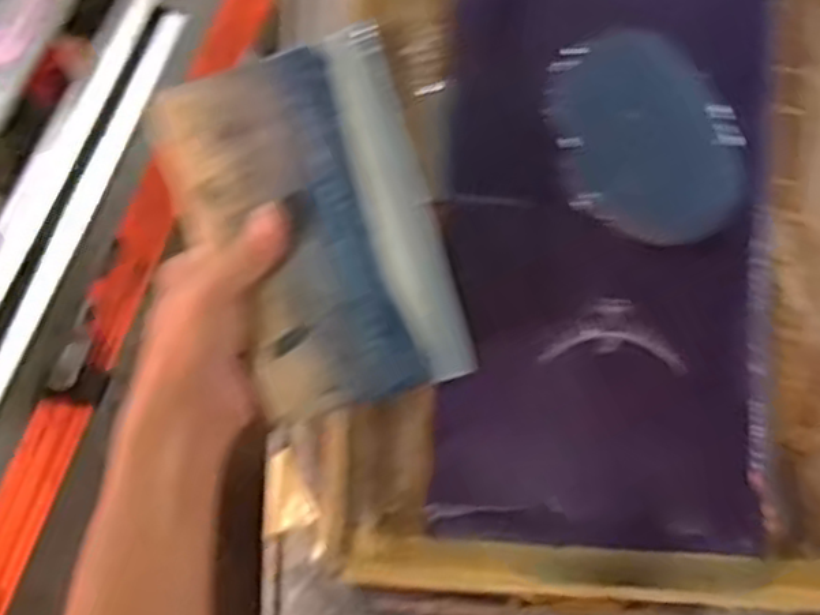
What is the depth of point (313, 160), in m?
0.501
